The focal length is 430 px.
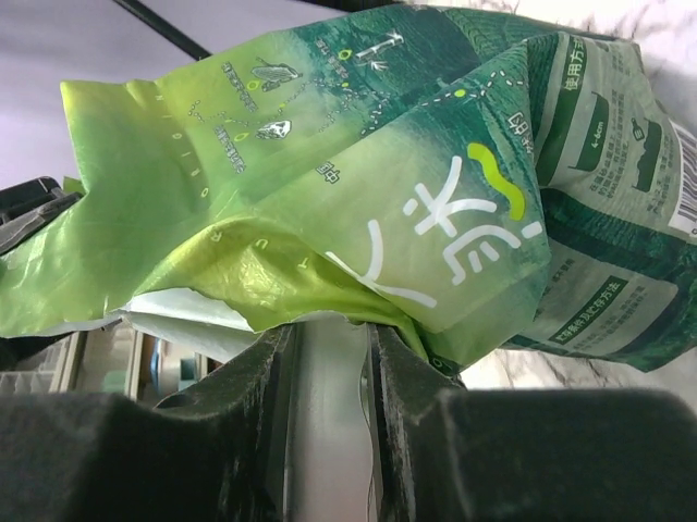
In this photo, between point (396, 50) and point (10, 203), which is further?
point (10, 203)

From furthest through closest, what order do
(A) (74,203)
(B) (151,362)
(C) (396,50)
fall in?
(B) (151,362), (C) (396,50), (A) (74,203)

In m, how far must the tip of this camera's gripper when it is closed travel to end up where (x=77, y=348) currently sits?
2.529

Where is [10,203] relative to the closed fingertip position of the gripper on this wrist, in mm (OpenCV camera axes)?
(-149, -47, 43)

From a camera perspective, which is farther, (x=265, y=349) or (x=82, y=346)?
(x=82, y=346)

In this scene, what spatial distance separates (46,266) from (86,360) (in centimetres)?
257.5

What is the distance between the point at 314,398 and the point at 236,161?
8.2 centimetres

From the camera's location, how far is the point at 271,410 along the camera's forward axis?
0.088 m

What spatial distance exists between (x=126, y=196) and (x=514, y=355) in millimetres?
230

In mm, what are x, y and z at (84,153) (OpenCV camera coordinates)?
(-92, -38, 146)

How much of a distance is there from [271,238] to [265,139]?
46mm

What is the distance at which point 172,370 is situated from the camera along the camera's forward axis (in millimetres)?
2213

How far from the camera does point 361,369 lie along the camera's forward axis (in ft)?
0.382

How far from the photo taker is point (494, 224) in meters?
0.119

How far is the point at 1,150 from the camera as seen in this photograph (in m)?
0.571

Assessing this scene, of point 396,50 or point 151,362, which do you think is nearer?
point 396,50

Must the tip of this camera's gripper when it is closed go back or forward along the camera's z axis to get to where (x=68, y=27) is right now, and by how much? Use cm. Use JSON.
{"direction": "forward", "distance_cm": 34.7}

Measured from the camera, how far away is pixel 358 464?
0.102 metres

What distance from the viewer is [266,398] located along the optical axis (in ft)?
0.275

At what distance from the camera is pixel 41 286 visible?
125 millimetres

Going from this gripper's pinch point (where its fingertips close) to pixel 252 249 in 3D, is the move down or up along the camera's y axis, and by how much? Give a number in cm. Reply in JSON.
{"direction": "up", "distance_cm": 2.3}

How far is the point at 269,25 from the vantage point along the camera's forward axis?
0.543 metres

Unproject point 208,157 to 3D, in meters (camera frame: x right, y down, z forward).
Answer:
(-0.049, -0.037, 0.148)

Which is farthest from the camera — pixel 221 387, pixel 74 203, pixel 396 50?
pixel 396 50

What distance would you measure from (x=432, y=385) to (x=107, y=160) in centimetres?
13.2

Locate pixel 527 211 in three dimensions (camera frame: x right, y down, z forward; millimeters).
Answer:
(50, -15, 120)

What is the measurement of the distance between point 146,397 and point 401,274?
2442 millimetres
